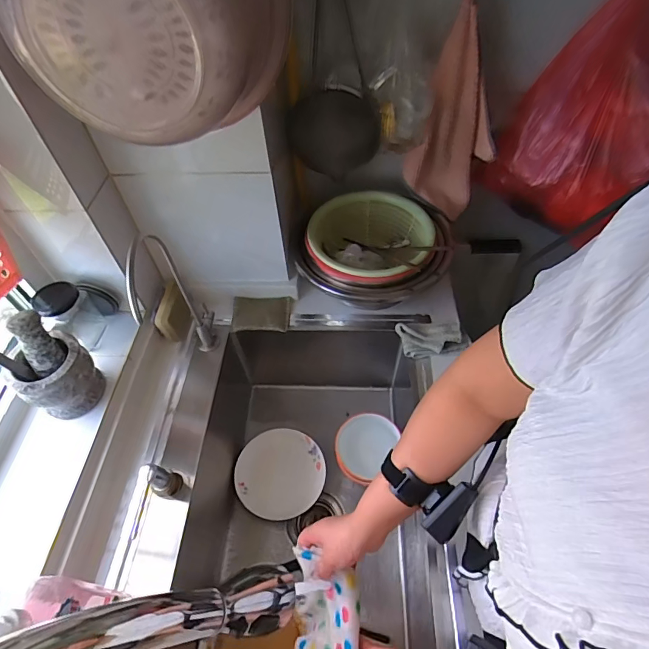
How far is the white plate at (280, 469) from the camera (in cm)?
82.2
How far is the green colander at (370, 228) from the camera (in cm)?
81.9
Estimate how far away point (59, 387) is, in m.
0.587
